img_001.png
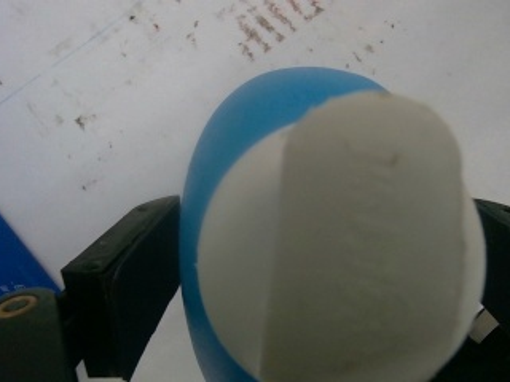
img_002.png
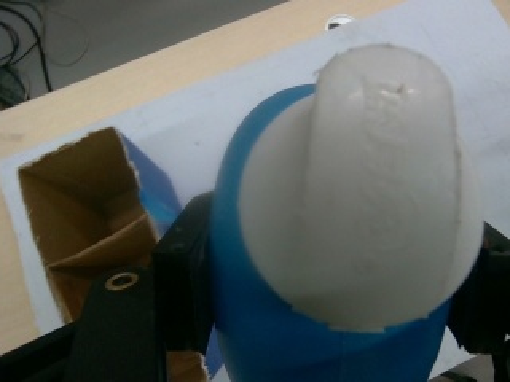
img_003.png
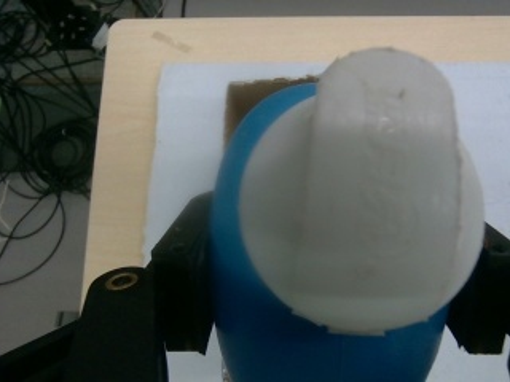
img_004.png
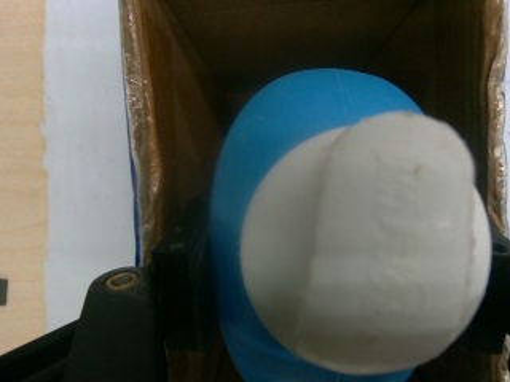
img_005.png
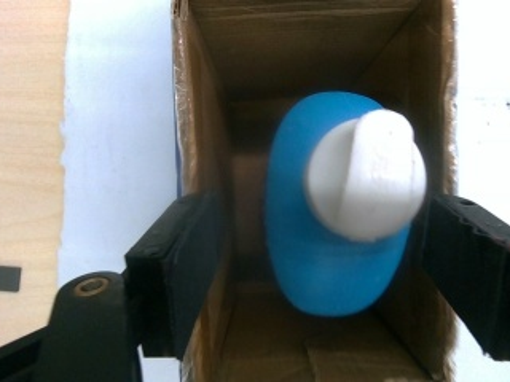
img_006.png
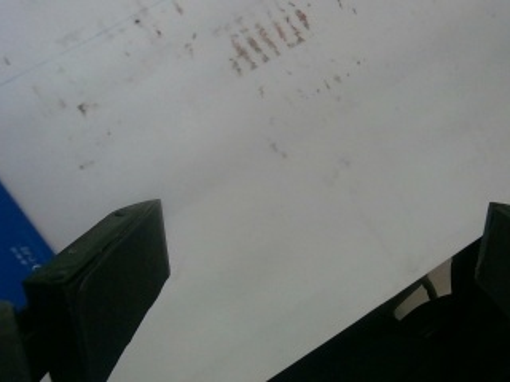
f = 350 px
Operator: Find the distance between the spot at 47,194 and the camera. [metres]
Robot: ~0.267 m
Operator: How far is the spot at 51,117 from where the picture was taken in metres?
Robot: ~0.264 m
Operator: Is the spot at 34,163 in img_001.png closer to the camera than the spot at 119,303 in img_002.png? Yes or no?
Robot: no
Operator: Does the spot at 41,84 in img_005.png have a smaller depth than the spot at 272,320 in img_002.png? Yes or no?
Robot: no
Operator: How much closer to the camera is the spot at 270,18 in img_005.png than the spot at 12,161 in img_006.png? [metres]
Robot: 0.122 m
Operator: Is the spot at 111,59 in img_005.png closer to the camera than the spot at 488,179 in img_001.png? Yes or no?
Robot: no
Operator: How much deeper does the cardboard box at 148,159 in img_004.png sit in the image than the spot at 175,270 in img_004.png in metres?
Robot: ~0.023 m
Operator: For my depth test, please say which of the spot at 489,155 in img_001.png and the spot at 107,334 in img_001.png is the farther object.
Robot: the spot at 489,155 in img_001.png
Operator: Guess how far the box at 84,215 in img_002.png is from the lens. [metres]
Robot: ~0.431 m
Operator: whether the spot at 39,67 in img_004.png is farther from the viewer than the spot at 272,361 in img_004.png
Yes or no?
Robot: yes
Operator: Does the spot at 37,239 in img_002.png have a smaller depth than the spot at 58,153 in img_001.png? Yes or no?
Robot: no
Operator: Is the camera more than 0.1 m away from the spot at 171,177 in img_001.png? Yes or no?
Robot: yes
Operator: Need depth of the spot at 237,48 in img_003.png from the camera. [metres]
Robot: ~0.518 m
